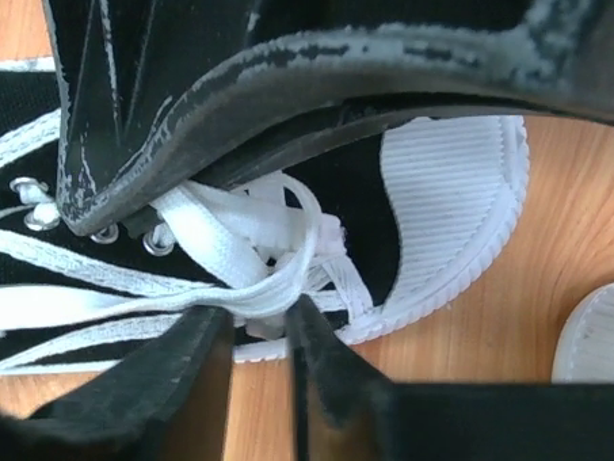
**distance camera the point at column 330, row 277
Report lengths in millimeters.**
Approximately 158 mm.

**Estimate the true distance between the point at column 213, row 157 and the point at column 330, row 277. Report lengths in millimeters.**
~69 mm

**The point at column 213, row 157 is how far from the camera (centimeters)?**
The depth is 9.8 cm.

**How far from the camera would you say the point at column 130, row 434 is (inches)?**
2.3 in, roughly.

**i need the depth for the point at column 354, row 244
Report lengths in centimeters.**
Somewhere near 16.2 cm.

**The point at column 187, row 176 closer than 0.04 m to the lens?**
nope

